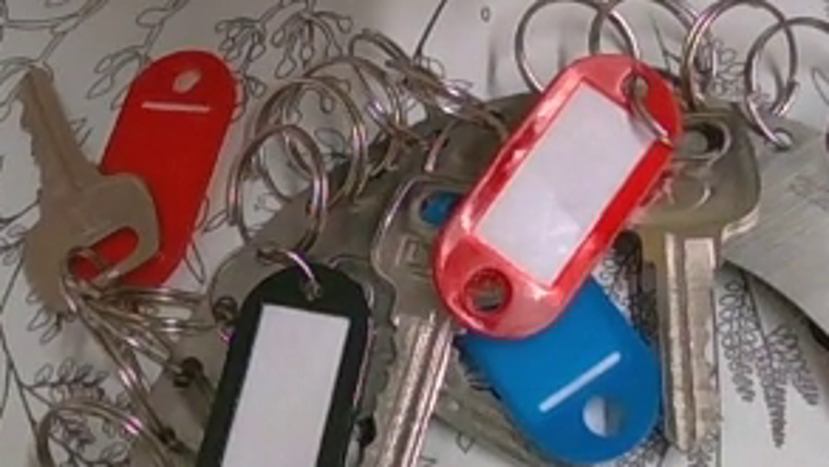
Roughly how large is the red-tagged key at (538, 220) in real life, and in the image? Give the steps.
Physical size ~ 4.9 cm
Opposite edges: (461, 323), (652, 70)
Apparent size = sqrt((652 - 461)**2 + (323 - 70)**2) = 317 px
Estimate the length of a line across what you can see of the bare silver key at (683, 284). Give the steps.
Physical size ~ 4.6 cm
Opposite edges: (664, 396), (714, 112)
Apparent size = sqrt((714 - 664)**2 + (396 - 112)**2) = 288 px
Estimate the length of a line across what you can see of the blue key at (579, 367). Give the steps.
Physical size ~ 2.3 cm
Opposite edges: (513, 418), (632, 327)
Apparent size = sqrt((632 - 513)**2 + (418 - 327)**2) = 150 px
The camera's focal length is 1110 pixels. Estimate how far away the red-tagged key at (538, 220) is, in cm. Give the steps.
Distance from the camera = focal length * physical size / apparent size = 1110 * 4.9 / 317 = 17.2 cm
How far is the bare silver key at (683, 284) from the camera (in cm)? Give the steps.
Distance from the camera = focal length * physical size / apparent size = 1110 * 4.6 / 288 = 17.7 cm
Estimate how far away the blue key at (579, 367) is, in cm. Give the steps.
Distance from the camera = focal length * physical size / apparent size = 1110 * 2.3 / 150 = 17.0 cm
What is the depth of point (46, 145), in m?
0.20
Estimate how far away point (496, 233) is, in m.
0.17
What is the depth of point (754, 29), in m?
0.19
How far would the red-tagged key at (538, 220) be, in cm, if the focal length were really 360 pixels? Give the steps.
Distance from the camera = focal length * physical size / apparent size = 360 * 4.9 / 317 = 5.6 cm
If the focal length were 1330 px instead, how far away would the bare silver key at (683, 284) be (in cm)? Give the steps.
Distance from the camera = focal length * physical size / apparent size = 1330 * 4.6 / 288 = 21.2 cm
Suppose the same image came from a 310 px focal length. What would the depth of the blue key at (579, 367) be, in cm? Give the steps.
Distance from the camera = focal length * physical size / apparent size = 310 * 2.3 / 150 = 4.8 cm
